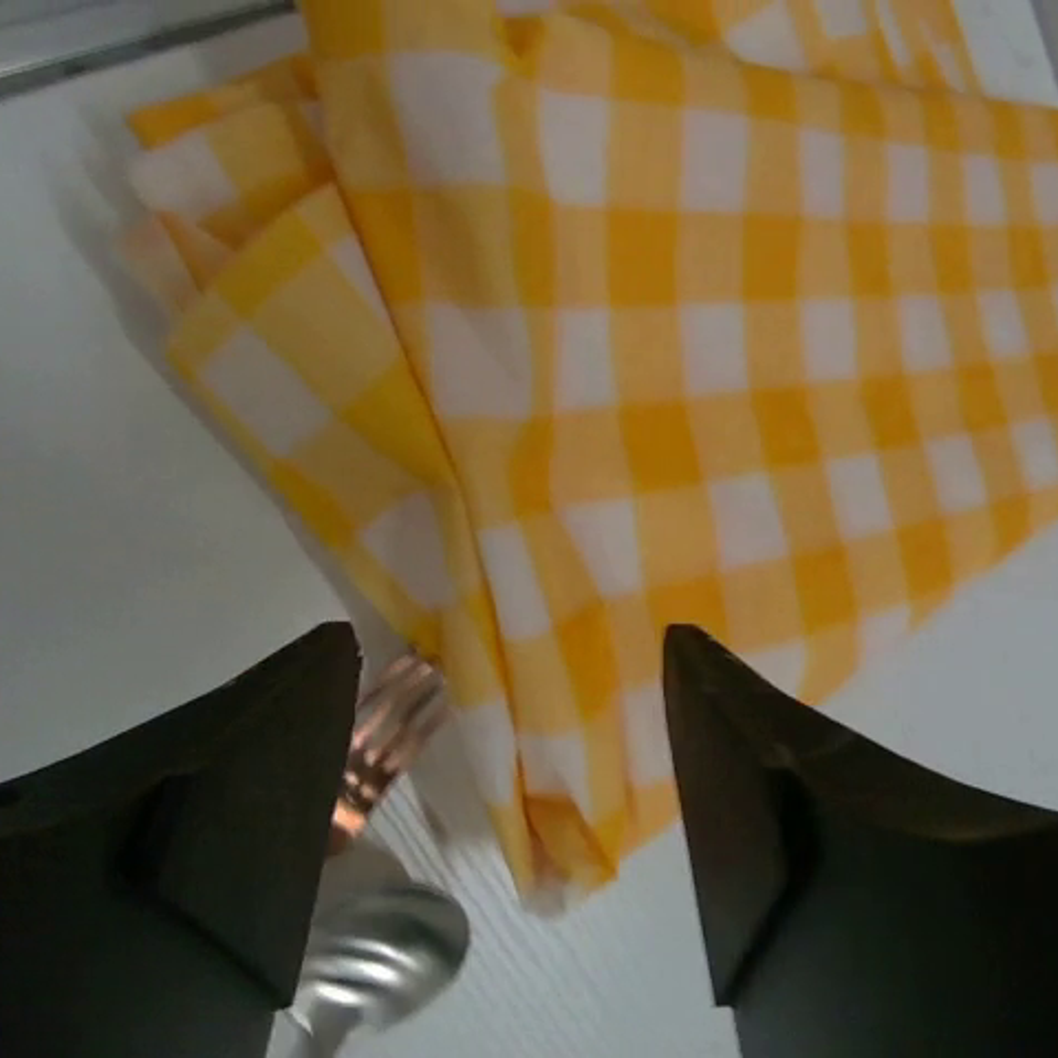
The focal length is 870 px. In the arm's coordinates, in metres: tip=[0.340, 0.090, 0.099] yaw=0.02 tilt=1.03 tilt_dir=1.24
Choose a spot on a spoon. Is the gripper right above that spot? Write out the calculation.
Spoon: pixel (384, 962)
Spot straight below the gripper: (399, 621)
Offset right in the picture ≈ -0.001 m
Offset up in the picture ≈ -0.084 m
Picture right, in the arm's axes = (cos(yaw), sin(yaw)) = (cos(0.02), sin(0.02)) = (1.000, 0.020)
Picture up, in the arm's axes = (-sin(yaw), cos(yaw)) = (-0.020, 1.000)
Move = offset right * picture right + offset up * picture up = -0.001 * (1.000, 0.020) + (-0.084) * (-0.020, 1.000) = (0.001, -0.084) m
Goal = tip + move = (0.340, 0.090) + (0.001, -0.084) = (0.341, 0.006) m
Length of the move = sqrt(0.001^2 + (-0.084)^2) = 0.084 m
Lined up (within 0.02 m)? 0.084 >= 0.02, so no
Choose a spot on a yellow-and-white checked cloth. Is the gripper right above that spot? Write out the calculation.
Yellow-and-white checked cloth: pixel (726, 331)
Spot straight below the gripper: (399, 621)
Offset right in the picture ≈ 0.100 m
Offset up in the picture ≈ 0.082 m
Picture right, in the arm's axes = (cos(yaw), sin(yaw)) = (cos(0.02), sin(0.02)) = (1.000, 0.020)
Picture up, in the arm's axes = (-sin(yaw), cos(yaw)) = (-0.020, 1.000)
Move = offset right * picture right + offset up * picture up = 0.100 * (1.000, 0.020) + 0.082 * (-0.020, 1.000) = (0.098, 0.084) m
Goal = tip + move = (0.340, 0.090) + (0.098, 0.084) = (0.438, 0.174) m
Length of the move = sqrt(0.098^2 + 0.084^2) = 0.129 m
Lined up (within 0.02 m)? 0.129 >= 0.02, so no
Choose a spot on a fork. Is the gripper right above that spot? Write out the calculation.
Fork: pixel (395, 717)
Spot straight below the gripper: (399, 621)
Offset right in the picture ≈ 0.006 m
Offset up in the picture ≈ -0.026 m
Picture right, in the arm's axes = (cos(yaw), sin(yaw)) = (cos(0.02), sin(0.02)) = (1.000, 0.020)
Picture up, in the arm's axes = (-sin(yaw), cos(yaw)) = (-0.020, 1.000)
Move = offset right * picture right + offset up * picture up = 0.006 * (1.000, 0.020) + (-0.026) * (-0.020, 1.000) = (0.007, -0.026) m
Goal = tip + move = (0.340, 0.090) + (0.007, -0.026) = (0.347, 0.064) m
Length of the move = sqrt(0.007^2 + (-0.026)^2) = 0.027 m
Lined up (within 0.02 m)? 0.027 >= 0.02, so no
